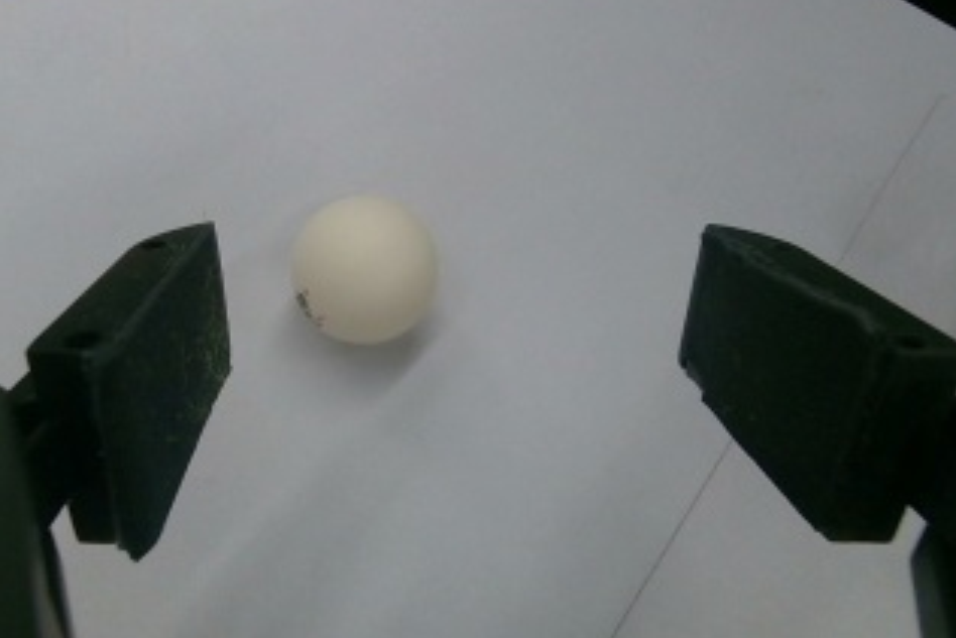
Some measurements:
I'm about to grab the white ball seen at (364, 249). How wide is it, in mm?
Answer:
37
